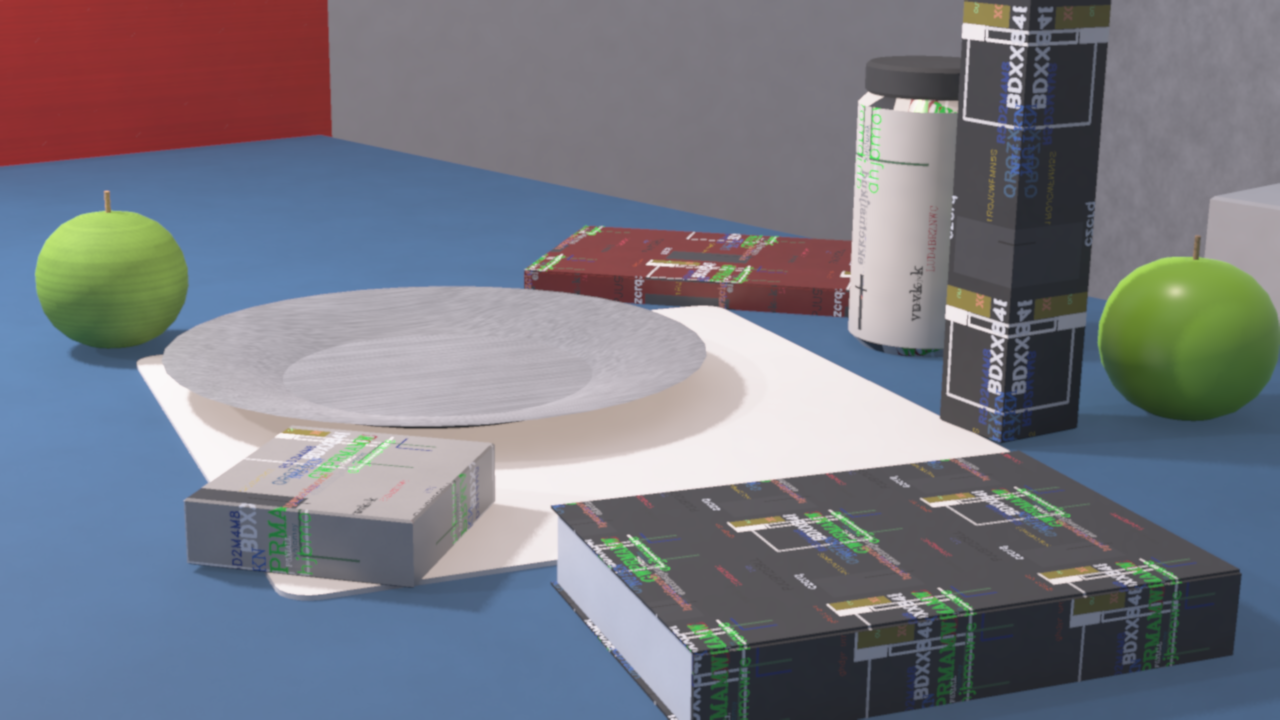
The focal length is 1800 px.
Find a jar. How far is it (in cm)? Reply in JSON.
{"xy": [904, 204], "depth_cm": 85.0}
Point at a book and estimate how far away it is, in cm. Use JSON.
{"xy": [885, 589], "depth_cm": 51.7}
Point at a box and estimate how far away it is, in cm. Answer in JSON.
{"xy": [342, 506], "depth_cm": 58.5}
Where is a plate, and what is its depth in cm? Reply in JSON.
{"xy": [434, 356], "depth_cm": 84.0}
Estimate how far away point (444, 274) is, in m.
1.04
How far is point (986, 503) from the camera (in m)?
0.59
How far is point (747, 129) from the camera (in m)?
4.10
